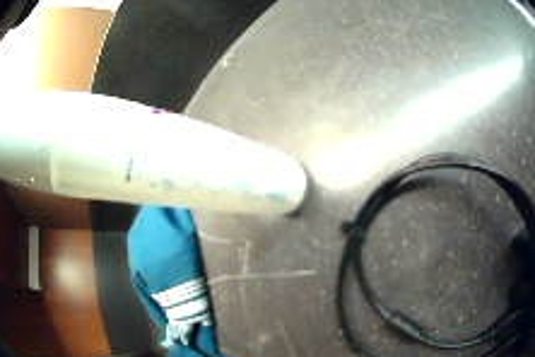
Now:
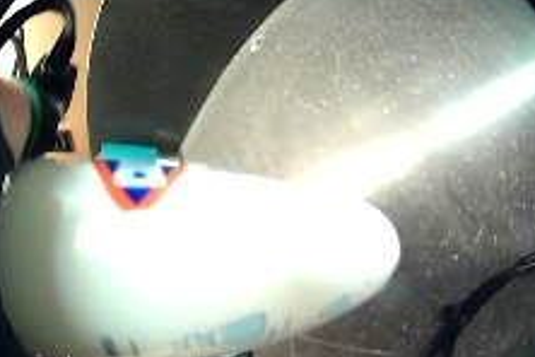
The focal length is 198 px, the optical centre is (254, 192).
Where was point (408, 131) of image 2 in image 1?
[308, 107]
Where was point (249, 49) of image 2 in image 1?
[222, 65]
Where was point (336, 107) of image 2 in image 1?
[268, 100]
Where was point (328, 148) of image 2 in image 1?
[262, 127]
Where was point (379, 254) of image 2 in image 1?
[275, 171]
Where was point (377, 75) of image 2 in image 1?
[293, 77]
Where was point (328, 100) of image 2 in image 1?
[264, 96]
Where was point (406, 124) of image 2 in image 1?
[307, 103]
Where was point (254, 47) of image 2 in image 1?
[226, 63]
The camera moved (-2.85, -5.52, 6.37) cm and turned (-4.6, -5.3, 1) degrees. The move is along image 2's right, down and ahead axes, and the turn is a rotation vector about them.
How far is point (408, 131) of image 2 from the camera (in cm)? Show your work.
In image 1: (308, 107)
Lens distortion: too large to triangulate
Depth by eye ≈ 8.9 cm
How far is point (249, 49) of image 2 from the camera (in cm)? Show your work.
In image 1: (222, 65)
Lens distortion: too large to triangulate
Depth by eye ≈ 22.8 cm
